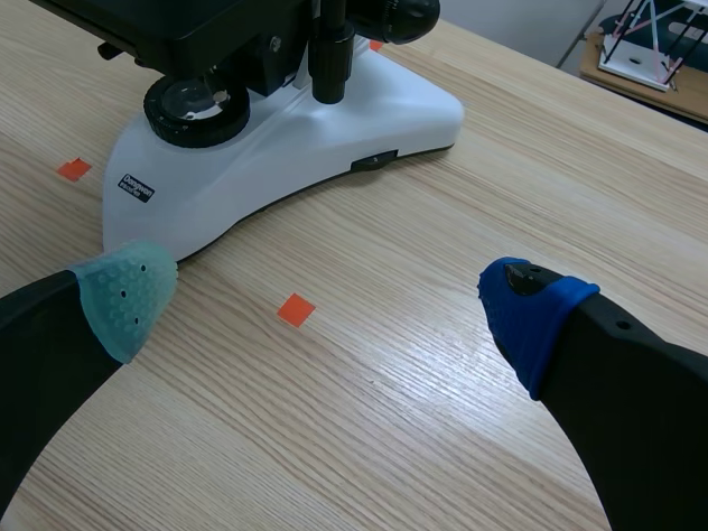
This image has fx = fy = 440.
Depth estimate for the spot at pixel (x=294, y=494), please. Use m.
=> 0.25
camera to the spot at pixel (x=468, y=319) distance pls
Use m.
=> 0.31
does the camera sit more than 0.09m from the spot at pixel (x=124, y=46)
=> yes
Can you tell how far the spot at pixel (x=447, y=215) is from the camera, in m?
=> 0.36
Need to know if the spot at pixel (x=357, y=98) is further from the camera than the spot at pixel (x=686, y=362).
=> yes
What's the camera's distance to the spot at pixel (x=424, y=164), in m?
=> 0.39
Length of the straight line joining the spot at pixel (x=357, y=98) and the spot at pixel (x=447, y=215), in m?
=> 0.12
If you stretched a string from the spot at pixel (x=124, y=46) straight to the spot at pixel (x=424, y=164), how long would it be, in m?
=> 0.27
